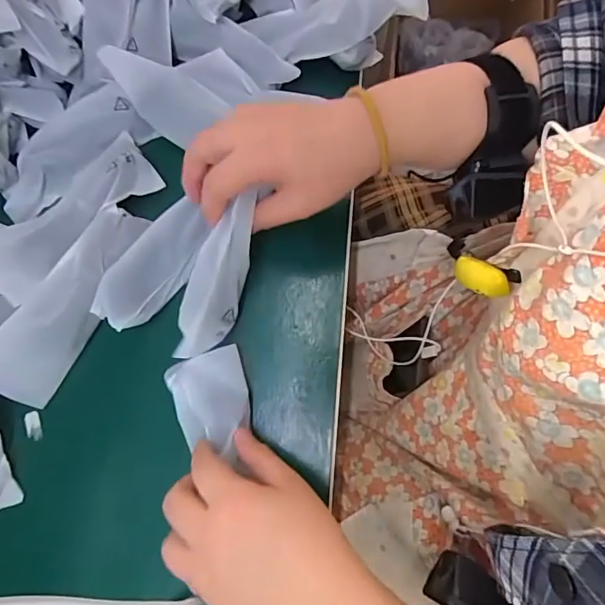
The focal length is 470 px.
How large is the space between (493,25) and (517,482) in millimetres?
954

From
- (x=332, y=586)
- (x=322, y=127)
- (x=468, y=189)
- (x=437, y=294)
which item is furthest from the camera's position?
(x=437, y=294)

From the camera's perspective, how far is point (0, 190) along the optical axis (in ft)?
1.235

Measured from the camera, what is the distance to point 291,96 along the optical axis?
0.370 m

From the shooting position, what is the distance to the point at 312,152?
0.906ft

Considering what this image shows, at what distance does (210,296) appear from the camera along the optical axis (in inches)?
12.52

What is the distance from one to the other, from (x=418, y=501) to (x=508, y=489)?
9.6cm

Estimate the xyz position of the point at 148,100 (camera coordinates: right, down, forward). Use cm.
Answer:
(-11.8, -15.4, 36.4)

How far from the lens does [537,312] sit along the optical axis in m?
0.241

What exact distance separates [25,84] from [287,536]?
38.4cm

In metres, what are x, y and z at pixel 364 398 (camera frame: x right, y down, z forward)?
(0.066, 0.102, 0.501)

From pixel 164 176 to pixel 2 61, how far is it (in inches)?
5.66

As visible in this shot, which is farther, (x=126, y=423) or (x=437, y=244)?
(x=437, y=244)

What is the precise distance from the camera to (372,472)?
433 millimetres

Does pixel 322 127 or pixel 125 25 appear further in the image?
pixel 125 25

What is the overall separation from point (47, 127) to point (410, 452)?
0.389 m

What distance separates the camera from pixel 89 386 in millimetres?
358

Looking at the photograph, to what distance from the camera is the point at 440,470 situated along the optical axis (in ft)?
1.222

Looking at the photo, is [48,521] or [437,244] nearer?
[48,521]

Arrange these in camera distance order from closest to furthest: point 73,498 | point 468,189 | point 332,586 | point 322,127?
point 332,586 → point 322,127 → point 468,189 → point 73,498

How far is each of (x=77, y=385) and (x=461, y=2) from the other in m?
1.007

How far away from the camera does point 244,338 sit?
1.122 ft

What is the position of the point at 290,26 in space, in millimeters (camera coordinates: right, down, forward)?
(-10, -220, 377)
